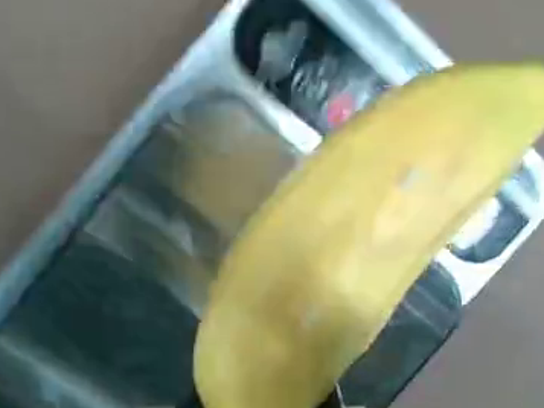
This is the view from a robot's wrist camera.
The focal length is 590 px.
please estimate depth for the scale at pixel (x=198, y=227)
Use millimeters. Return JSON. Answer: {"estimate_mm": 201}
The surface at (x=523, y=226) is how far from the camera, in millimeters? Return JSON. Answer: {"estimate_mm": 227}
How far into the scene is the banana at pixel (x=342, y=259), counting from the camera, in millimeters? Return JSON. Answer: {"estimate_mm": 114}
Need depth of the surface at (x=95, y=277) from the camera. Use millimeters. Return JSON. Answer: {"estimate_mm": 202}
What distance is the surface at (x=22, y=23) from the camera at, in millimeters? Return JSON. Answer: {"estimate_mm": 201}
Between the banana at pixel (x=342, y=259) and the scale at pixel (x=198, y=227), how far is it, in millimeters? Return JSON. Answer: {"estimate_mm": 95}
